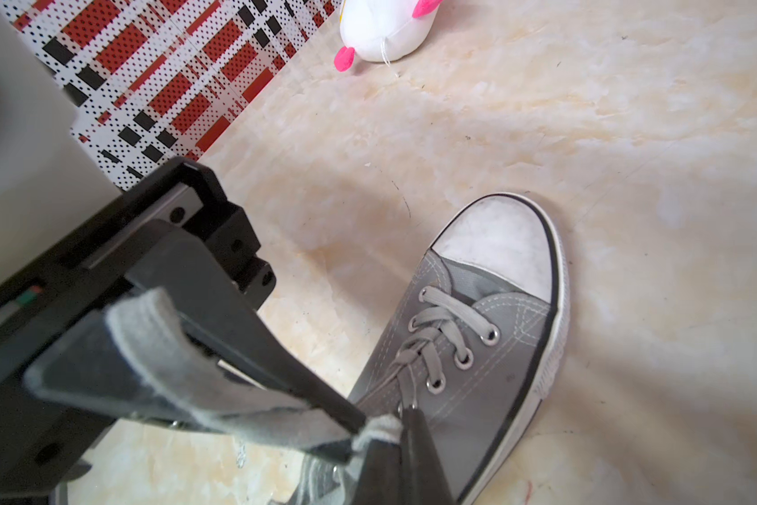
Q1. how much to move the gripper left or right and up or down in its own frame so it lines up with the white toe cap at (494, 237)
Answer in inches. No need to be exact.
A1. Right 2 inches, up 1 inch

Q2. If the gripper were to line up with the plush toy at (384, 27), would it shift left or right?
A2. Left

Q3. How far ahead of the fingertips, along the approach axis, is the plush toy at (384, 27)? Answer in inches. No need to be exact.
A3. 13 inches

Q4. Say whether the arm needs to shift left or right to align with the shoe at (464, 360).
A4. Right

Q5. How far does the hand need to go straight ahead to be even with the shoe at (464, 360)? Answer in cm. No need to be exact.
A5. 5 centimeters

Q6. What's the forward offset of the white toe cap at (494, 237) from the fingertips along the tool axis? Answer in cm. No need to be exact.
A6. 9 centimeters

